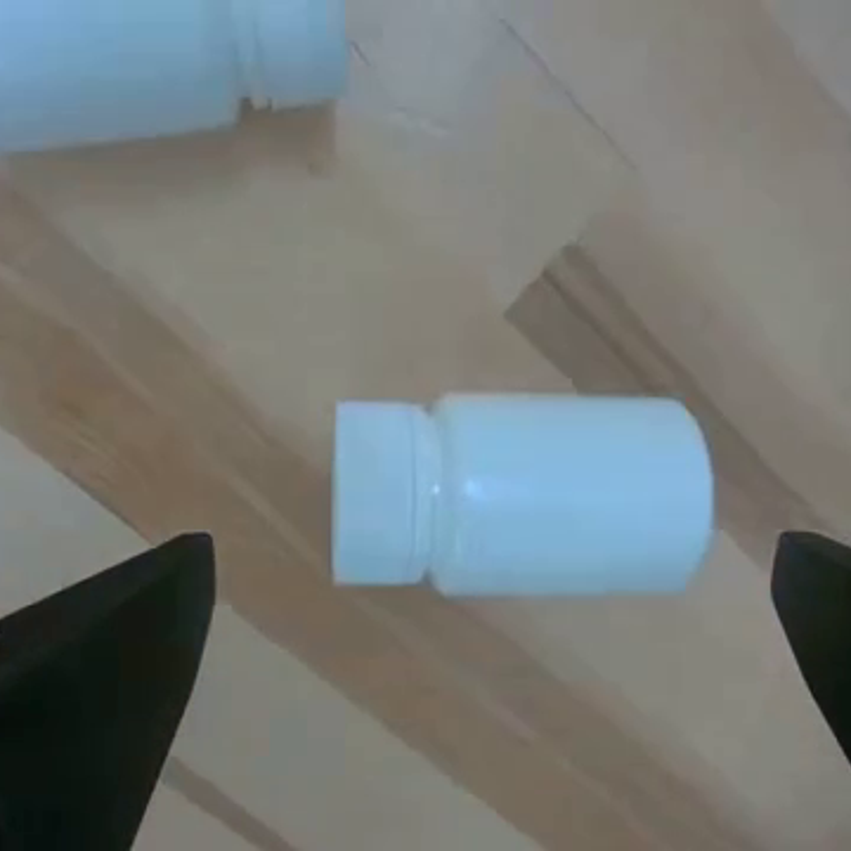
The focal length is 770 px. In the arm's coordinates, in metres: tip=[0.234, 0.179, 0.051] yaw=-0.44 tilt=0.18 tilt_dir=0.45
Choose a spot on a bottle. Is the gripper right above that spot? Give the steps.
Bottle: pixel (507, 495)
Going straight down, the gripper lands at: (466, 500)
Error right in the image ≈ 0.008 m
Error up in the image ≈ 0.000 m
Image right, in the arm's axes = (cos(yaw), sin(yaw)) = (cos(-0.44), sin(-0.44)) = (0.905, -0.426)
Image up, in the arm's axes = (-sin(yaw), cos(yaw)) = (0.426, 0.905)
Move = error right × image right + error up × image up = 0.008 × (0.905, -0.426) + 0.000 × (0.426, 0.905) = (0.007, -0.003) m
New position = tip + move = (0.234, 0.179) + (0.007, -0.003) = (0.241, 0.176) m
Distance to move = √(0.007² + (-0.003)²) = 0.008 m
Lined up (within 0.02 m)? 0.008 < 0.02, so yes
